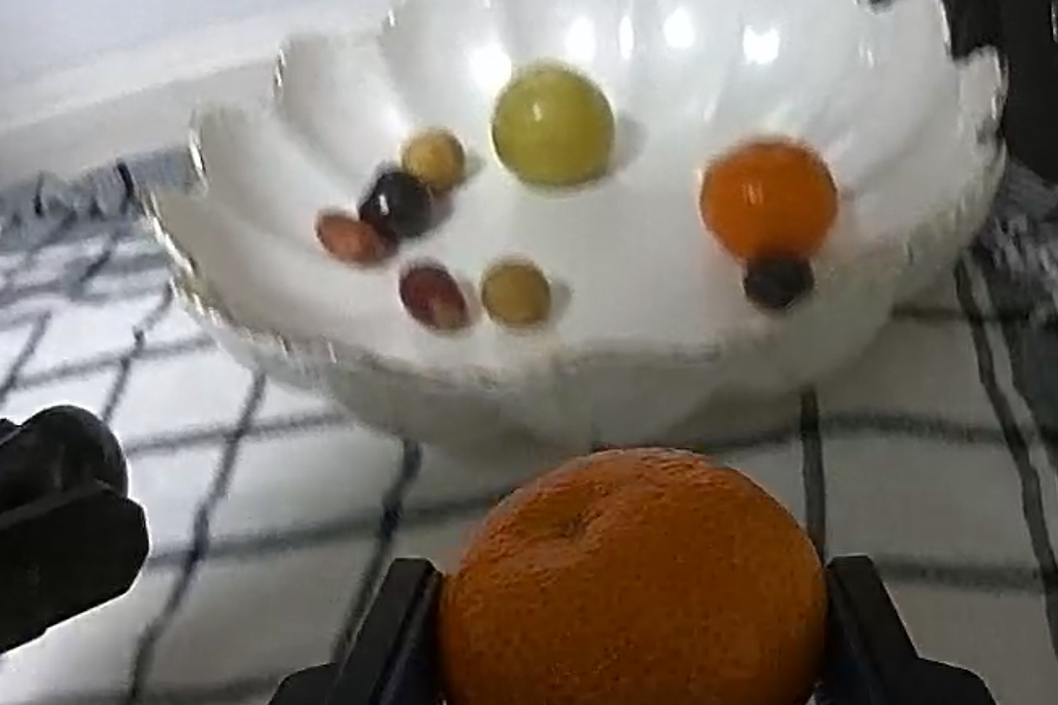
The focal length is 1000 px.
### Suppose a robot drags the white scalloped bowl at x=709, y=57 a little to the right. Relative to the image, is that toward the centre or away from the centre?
Away from the centre.

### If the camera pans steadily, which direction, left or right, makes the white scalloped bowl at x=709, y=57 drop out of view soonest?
Left.

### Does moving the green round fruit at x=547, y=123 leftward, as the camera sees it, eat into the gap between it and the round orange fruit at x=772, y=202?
No.

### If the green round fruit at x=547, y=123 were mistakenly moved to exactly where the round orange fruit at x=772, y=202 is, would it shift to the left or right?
Right.

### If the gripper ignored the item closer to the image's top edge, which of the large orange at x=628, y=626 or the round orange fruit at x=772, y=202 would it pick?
The large orange.

